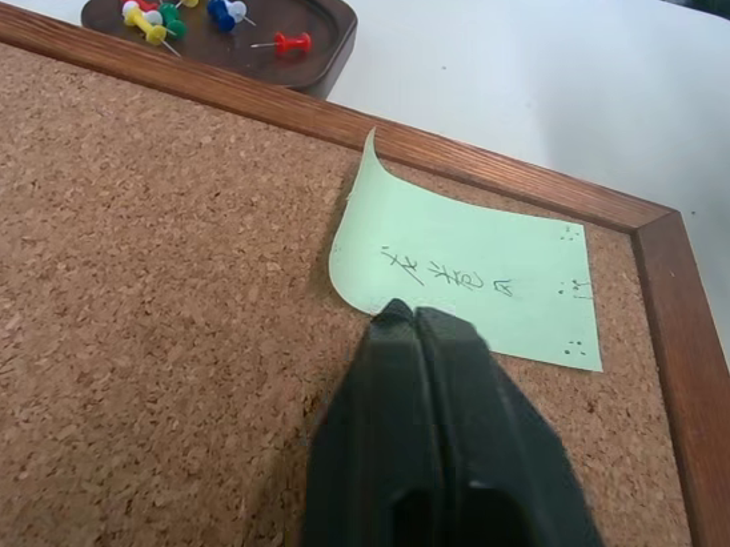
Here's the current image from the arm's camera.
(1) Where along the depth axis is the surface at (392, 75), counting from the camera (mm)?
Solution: 226 mm.
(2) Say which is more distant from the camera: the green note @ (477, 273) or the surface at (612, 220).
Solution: The surface at (612, 220).
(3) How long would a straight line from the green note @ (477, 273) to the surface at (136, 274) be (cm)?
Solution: 8.1 cm.
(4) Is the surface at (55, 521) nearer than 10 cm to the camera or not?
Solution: Yes.
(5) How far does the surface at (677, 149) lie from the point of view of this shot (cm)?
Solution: 23.7 cm.
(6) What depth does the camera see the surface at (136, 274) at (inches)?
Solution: 4.4 in.
